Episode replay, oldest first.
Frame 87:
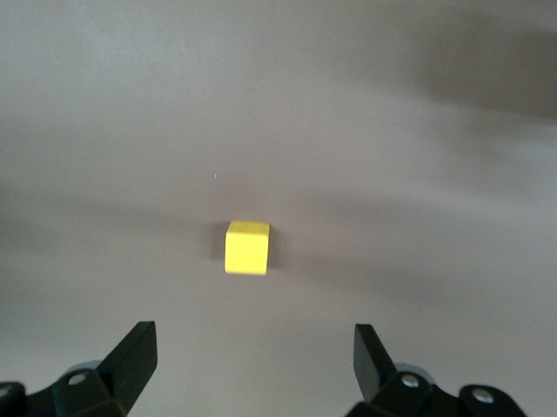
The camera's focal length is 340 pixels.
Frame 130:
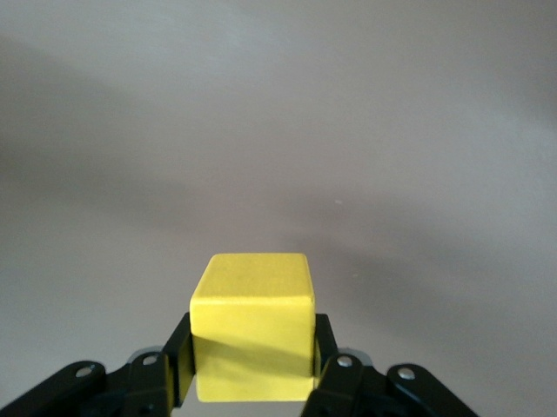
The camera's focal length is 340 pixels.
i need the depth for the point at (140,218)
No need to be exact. Roughly 370 mm
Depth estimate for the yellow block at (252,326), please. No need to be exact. Roughly 131 mm
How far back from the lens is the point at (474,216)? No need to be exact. Roughly 341 mm
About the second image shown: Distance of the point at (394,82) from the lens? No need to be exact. Roughly 314 mm
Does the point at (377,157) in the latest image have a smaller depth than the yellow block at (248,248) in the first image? Yes
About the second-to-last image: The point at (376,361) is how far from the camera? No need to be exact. Roughly 116 mm
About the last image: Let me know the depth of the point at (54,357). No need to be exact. Roughly 432 mm
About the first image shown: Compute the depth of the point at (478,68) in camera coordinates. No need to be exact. Roughly 390 mm
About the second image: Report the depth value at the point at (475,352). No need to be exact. Roughly 383 mm
